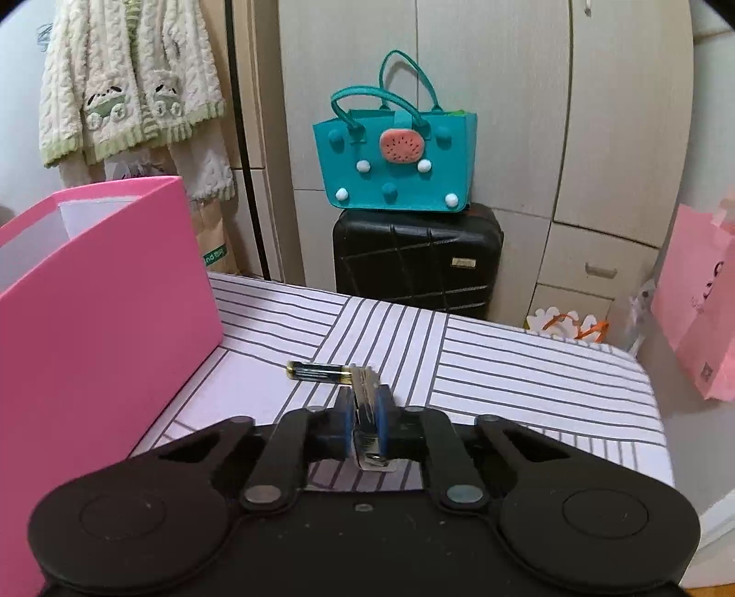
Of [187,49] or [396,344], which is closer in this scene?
[396,344]

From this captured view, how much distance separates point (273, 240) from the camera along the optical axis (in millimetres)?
1192

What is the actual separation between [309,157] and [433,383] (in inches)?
32.62

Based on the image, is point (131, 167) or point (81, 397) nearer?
point (81, 397)

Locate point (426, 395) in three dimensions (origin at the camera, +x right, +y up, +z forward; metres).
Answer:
(0.035, -0.041, 0.182)

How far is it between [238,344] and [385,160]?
54.0 centimetres

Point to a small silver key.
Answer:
[365,391]

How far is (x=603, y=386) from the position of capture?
178 millimetres

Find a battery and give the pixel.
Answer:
(317, 371)

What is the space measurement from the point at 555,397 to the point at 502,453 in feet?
0.444

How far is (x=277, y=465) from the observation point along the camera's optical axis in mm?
67

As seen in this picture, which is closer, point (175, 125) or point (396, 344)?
point (396, 344)

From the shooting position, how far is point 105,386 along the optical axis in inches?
5.07

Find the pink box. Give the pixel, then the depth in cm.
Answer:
(106, 294), 12.2 cm

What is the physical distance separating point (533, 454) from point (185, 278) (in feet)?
0.598

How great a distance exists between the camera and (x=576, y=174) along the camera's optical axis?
640 mm

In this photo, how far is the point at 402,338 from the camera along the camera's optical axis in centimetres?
21.7

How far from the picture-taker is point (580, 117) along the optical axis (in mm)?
553

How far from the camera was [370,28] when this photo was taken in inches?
22.79

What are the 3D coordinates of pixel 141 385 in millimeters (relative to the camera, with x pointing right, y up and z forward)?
(-117, -35, 153)
